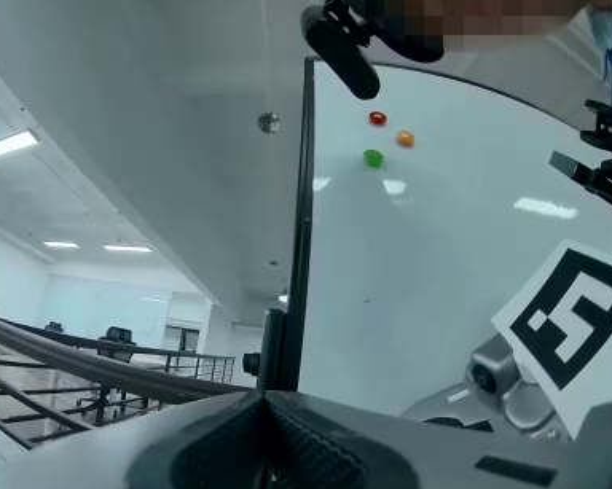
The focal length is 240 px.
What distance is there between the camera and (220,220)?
3461mm

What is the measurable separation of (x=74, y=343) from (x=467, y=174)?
2204 millimetres

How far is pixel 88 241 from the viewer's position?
4319 mm

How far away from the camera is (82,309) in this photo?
154.57 inches

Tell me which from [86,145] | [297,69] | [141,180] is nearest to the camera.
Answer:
[86,145]

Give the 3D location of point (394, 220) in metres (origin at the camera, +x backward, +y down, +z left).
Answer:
(-0.301, -0.031, -0.110)

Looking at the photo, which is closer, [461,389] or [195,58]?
[461,389]

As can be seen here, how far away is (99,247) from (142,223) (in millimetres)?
4080

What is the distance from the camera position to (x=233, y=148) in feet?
8.959

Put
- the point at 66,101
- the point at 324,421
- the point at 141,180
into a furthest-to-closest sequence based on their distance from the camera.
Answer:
the point at 141,180
the point at 66,101
the point at 324,421

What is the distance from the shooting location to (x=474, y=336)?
0.241 m

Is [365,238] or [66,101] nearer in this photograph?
[365,238]

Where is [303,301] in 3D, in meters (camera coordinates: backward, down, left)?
(-0.248, 0.060, 0.002)

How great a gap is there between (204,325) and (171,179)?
3767 millimetres

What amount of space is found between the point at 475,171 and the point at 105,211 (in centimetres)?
514.4

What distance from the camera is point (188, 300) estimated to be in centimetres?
487.5

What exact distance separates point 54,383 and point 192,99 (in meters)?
2.872

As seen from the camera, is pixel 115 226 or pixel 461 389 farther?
pixel 115 226

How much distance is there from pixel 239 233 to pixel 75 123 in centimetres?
312.0

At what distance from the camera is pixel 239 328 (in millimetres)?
6027

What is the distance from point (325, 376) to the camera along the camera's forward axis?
0.711 feet

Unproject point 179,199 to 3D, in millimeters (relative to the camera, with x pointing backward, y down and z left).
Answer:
(-2394, -521, 1357)

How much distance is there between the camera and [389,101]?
0.421m
